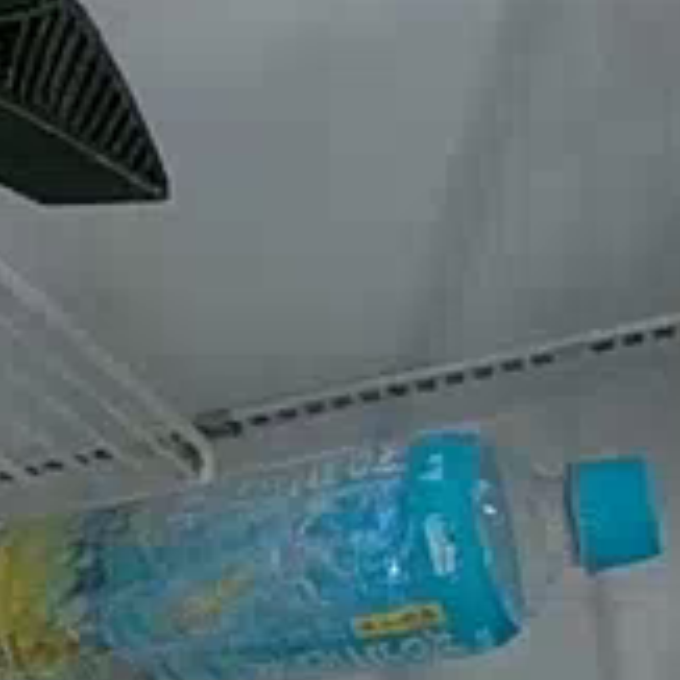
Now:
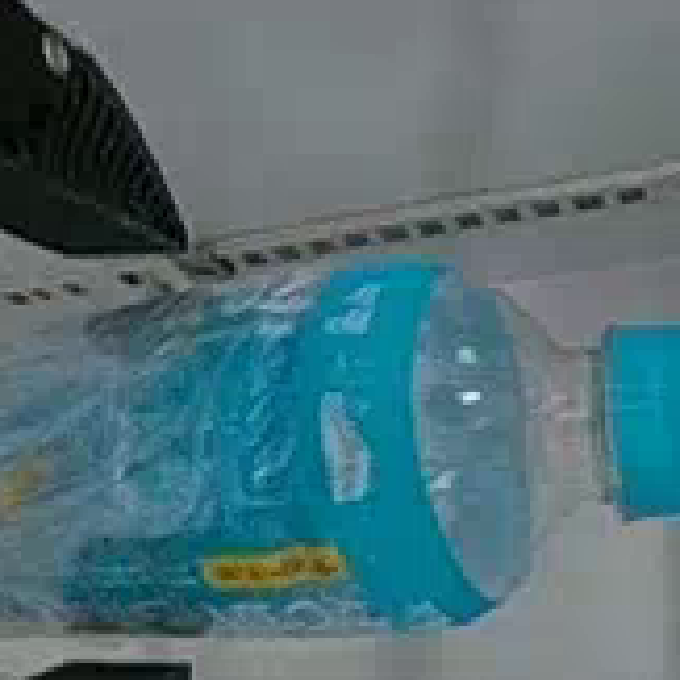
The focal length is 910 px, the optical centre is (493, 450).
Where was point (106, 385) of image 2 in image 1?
[281, 524]
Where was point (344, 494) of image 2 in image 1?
[442, 570]
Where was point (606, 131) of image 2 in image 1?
[524, 318]
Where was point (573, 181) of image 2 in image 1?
[501, 352]
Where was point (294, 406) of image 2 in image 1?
[408, 524]
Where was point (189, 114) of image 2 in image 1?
[227, 324]
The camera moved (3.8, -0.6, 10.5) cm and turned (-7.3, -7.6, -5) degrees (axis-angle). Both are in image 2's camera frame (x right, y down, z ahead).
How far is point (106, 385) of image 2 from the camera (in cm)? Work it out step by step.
In image 1: (281, 524)
Lens distortion: small
Without the rotation = (281, 524) rotated by (7.3, 7.6, 5) degrees = (405, 394)
Shift in x = 405 − 106 = 299 px
Pixels from centre = 405 − 493 = -88 px
Depth = (focal length × move right − pixels from centre × move ahead) ÷ shift = (910 × 3.8 − (-88) × 10.5) ÷ 299 = (3458 − (-924)) ÷ 299 = 4382 ÷ 299 = 14.7 cm
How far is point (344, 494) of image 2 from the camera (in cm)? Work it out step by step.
In image 1: (442, 570)
Lens distortion: small
Without the rotation = (442, 570) rotated by (7.3, 7.6, 5) degrees = (558, 454)
Shift in x = 558 − 344 = 214 px
Pixels from centre = 558 − 493 = 65 px
Depth = (focal length × move right − pixels from centre × move ahead) ÷ shift = (910 × 3.8 − 65 × 10.5) ÷ 214 = (3458 − 682.5) ÷ 214 = 2775.5 ÷ 214 = 13.0 cm
